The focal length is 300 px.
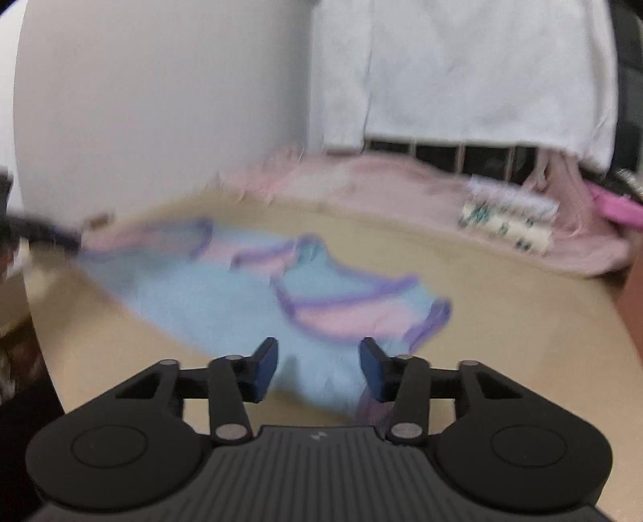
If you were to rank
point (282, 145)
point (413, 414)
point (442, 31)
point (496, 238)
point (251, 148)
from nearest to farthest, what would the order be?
point (413, 414) → point (496, 238) → point (442, 31) → point (251, 148) → point (282, 145)

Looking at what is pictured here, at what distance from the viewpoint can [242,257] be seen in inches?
13.47

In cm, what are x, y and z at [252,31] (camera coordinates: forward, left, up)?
(61.5, 19.1, 66.7)

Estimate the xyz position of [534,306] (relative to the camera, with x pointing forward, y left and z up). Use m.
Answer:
(0.282, -0.246, -0.040)

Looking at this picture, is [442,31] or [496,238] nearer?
[496,238]

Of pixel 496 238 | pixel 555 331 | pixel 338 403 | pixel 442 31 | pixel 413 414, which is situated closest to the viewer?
pixel 413 414

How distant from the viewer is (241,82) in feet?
2.190

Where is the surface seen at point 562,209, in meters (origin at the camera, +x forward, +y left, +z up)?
(0.458, -0.495, 0.129)

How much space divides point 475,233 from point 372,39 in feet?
1.836

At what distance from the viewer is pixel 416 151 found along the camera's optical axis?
73.4cm

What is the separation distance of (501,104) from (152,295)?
0.719 metres

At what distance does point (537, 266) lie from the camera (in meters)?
0.371

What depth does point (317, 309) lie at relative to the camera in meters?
0.266

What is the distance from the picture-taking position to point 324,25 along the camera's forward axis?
60.7 cm

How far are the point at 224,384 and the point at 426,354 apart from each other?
186mm

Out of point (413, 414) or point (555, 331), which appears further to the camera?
point (555, 331)

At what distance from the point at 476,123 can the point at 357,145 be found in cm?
31.0

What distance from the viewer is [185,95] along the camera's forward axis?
1.804ft

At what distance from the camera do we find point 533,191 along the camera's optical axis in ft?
1.796

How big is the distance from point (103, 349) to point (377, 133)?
73.0 centimetres

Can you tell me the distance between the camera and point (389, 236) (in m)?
0.439

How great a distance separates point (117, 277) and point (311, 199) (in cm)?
37.1

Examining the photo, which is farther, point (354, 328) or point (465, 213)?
point (465, 213)
